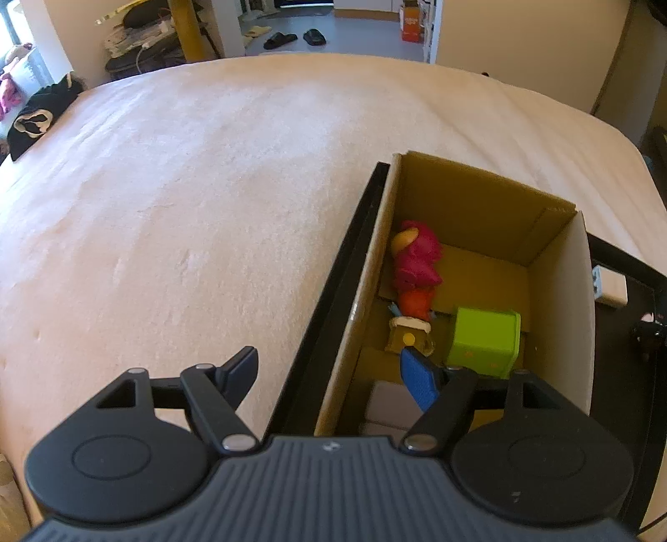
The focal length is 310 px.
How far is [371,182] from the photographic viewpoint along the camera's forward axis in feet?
0.954

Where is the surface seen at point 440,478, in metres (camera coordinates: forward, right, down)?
(0.047, 0.021, 0.039)

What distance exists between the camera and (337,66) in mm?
480

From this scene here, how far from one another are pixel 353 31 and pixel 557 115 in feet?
6.163

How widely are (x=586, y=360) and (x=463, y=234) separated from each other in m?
0.148

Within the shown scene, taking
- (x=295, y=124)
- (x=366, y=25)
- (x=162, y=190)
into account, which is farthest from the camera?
(x=366, y=25)

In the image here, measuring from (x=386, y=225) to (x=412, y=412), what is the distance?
0.117 m

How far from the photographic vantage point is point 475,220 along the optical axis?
227 mm

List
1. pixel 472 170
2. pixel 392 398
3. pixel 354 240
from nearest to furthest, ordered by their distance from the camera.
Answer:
pixel 392 398, pixel 472 170, pixel 354 240

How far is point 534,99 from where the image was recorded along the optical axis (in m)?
0.425

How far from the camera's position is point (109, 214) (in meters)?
0.334

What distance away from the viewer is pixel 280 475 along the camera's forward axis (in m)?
0.049

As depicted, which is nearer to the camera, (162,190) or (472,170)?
(472,170)

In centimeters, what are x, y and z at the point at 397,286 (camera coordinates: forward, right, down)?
(23.1, 5.2, 0.7)

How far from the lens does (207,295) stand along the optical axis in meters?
0.263

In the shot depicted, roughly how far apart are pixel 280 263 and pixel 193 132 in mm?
298

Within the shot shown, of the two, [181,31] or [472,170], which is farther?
[181,31]

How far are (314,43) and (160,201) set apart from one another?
70.97 inches

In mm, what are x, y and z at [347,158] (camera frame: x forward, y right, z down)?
(343, 21, -138)

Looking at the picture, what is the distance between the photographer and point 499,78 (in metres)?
1.092

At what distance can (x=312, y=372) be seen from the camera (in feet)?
0.740

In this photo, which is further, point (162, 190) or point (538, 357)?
point (162, 190)

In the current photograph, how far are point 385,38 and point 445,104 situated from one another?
5.735 feet
